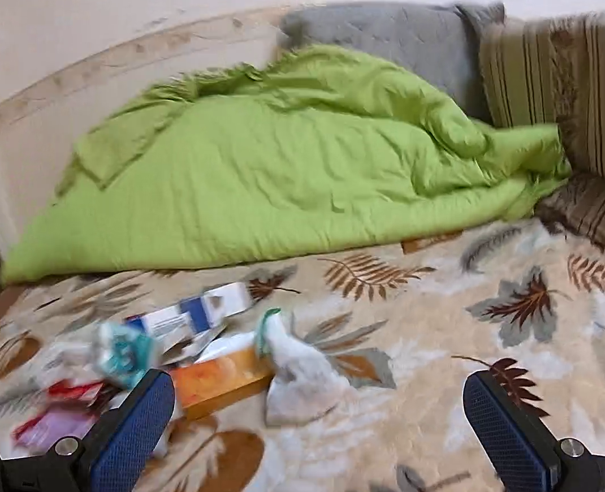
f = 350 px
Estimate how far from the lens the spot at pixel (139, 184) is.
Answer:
Somewhere near 62.9 cm.
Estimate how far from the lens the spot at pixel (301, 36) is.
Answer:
Somewhere near 80.0 cm.
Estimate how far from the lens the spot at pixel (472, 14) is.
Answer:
Somewhere near 73.7 cm.
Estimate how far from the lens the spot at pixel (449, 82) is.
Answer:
Somewhere near 82.6 cm.
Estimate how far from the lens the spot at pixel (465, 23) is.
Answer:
Somewhere near 78.4 cm.
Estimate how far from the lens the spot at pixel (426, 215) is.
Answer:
Somewhere near 59.0 cm.
